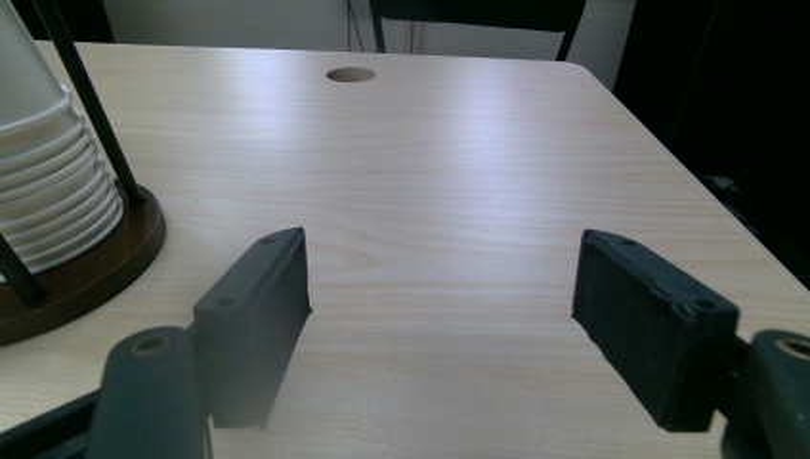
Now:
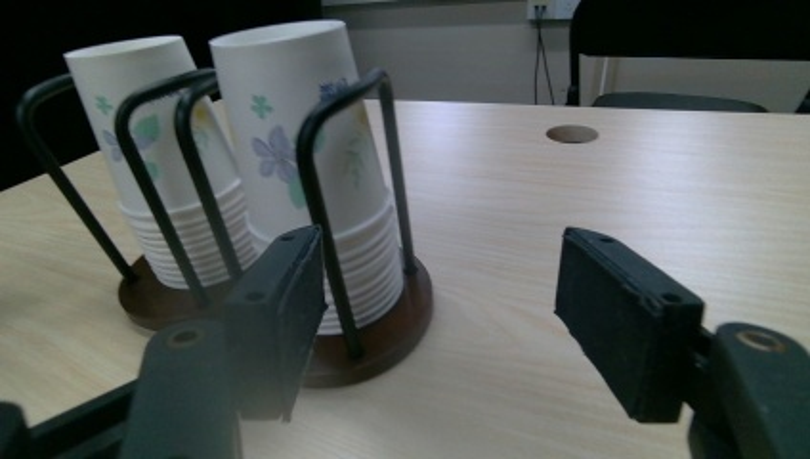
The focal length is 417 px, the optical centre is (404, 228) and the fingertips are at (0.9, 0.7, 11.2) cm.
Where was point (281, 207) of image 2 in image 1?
out of view
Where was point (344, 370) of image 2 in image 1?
[13, 317]
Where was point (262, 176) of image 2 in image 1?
out of view
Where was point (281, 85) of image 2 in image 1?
out of view
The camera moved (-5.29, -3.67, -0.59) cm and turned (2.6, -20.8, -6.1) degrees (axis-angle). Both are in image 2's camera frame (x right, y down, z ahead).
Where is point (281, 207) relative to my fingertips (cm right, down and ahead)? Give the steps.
Same point in image 1: out of view, so can't triangulate
Depth ≈ 17.3 cm
Right of the camera = (x - centre x) * depth / focal length = (281 - 404) * 17.3 / 417 = -5.1 cm
Down from the camera = (y - centre y) * depth / focal length = (207 - 228) * 17.3 / 417 = -0.9 cm
From the fingertips = (right, down, depth) - fingertips = (-5.1, -0.9, 17.3) - (0.9, 0.7, 11.2) = (-6.0, -1.6, 6.1) cm
Would closing now pinch that exact spot? no
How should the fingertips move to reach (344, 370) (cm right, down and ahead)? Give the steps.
Same point in image 1: (13, 317)
Lens distortion: small
Without the rotation = (13, 317) rotated by (-2.6, 20.8, 6.1) degrees = (225, 289)
Disparity in x = 225 - 344 = -119 px
Pixels from centre = 225 - 404 = -179 px
Depth = (focal length * move right - pixels from centre * move ahead) / disparity = (417 * (-5.29) - (-179) * (-0.59)) / (-119) = (-2205.93 - 105.61) / (-119) = -2311.54 / (-119) = 19.4 cm
Right of the camera = (x - centre x) * depth / focal length = (344 - 404) * 19.4 / 417 = -2.8 cm
Down from the camera = (y - centre y) * depth / focal length = (370 - 228) * 19.4 / 417 = 6.6 cm
From the fingertips = (right, down, depth) - fingertips = (-2.8, 6.6, 19.4) - (0.9, 0.7, 11.2) = (-3.7, 5.9, 8.2) cm
Would closing now pinch that exact spot? no
